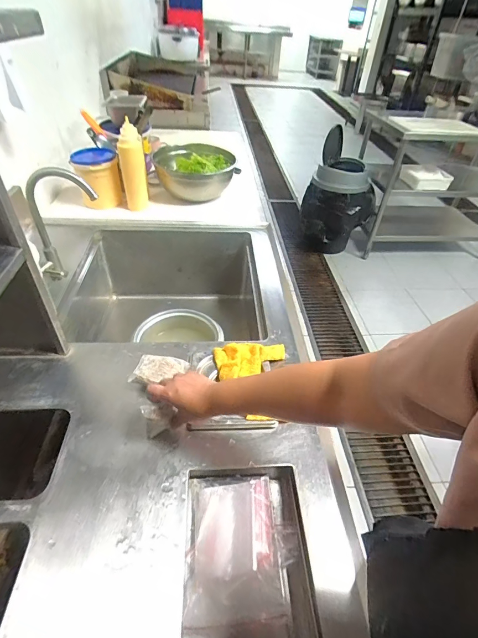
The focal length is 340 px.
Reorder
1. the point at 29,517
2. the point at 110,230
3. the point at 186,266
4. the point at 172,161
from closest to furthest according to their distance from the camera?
the point at 29,517 < the point at 110,230 < the point at 186,266 < the point at 172,161

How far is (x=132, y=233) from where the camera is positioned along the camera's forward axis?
110.6 centimetres

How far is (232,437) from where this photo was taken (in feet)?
1.95

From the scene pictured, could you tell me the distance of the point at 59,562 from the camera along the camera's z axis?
1.505 ft

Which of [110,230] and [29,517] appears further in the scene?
[110,230]

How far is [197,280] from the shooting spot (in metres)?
1.27

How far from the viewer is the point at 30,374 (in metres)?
0.66

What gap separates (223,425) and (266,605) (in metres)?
0.25

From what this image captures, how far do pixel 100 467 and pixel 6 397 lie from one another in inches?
9.24

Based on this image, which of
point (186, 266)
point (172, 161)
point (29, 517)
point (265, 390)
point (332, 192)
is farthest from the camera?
point (332, 192)

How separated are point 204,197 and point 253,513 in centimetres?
118.2

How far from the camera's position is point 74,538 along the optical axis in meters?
0.48

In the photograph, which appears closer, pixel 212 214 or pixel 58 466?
pixel 58 466

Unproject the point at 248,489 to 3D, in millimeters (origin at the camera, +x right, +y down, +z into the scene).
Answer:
(15, 260, 520)

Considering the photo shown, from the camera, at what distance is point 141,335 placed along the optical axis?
3.360 feet

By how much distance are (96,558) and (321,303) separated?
74.90 inches

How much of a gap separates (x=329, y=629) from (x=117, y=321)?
3.670ft

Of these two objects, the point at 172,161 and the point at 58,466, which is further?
the point at 172,161

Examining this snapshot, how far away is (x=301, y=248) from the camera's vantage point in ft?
8.39

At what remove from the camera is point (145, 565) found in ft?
1.52

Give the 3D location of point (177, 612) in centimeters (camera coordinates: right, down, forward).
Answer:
(-7.8, 37.3, 43.4)

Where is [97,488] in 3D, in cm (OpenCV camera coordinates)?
(-21.7, 25.9, 52.3)

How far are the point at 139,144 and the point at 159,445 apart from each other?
40.63 inches
